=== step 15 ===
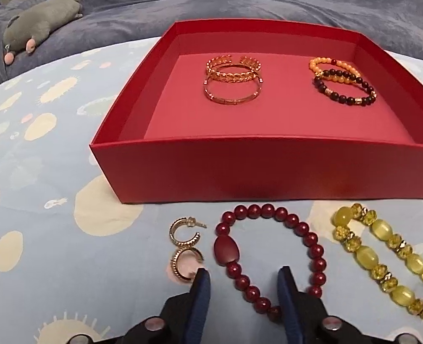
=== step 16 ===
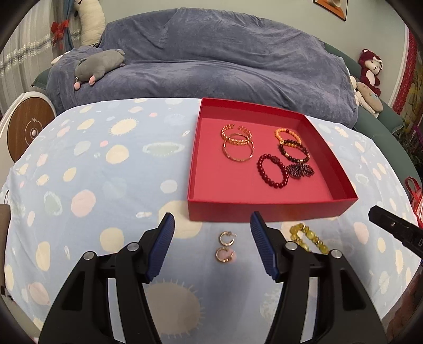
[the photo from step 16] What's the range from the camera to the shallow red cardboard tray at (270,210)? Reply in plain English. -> It's about 16.8 cm away.
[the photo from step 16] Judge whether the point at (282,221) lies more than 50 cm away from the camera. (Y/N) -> N
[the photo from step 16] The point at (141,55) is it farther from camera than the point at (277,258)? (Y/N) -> Y
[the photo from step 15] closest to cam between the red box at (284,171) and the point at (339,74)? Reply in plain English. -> Pretty sure it's the red box at (284,171).
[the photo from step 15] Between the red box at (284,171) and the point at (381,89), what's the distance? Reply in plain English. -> 20.4 cm
